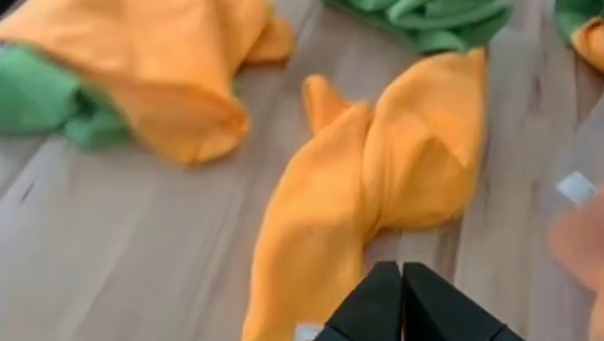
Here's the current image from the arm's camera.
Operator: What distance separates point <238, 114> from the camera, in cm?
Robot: In camera coordinates, point <238, 114> has a depth of 37.8 centimeters.
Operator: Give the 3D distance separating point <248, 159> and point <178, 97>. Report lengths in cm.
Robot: Measured point to point, point <248, 159> and point <178, 97> are 6.7 centimeters apart.
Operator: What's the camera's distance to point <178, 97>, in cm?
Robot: The camera sees point <178, 97> at a depth of 37.0 centimeters.
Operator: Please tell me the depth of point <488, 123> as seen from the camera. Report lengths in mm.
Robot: The range from the camera to point <488, 123> is 435 millimeters.
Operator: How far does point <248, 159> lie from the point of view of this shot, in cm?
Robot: From the lens, point <248, 159> is about 39.3 centimeters away.
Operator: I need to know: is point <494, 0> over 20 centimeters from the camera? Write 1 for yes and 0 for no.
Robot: 1
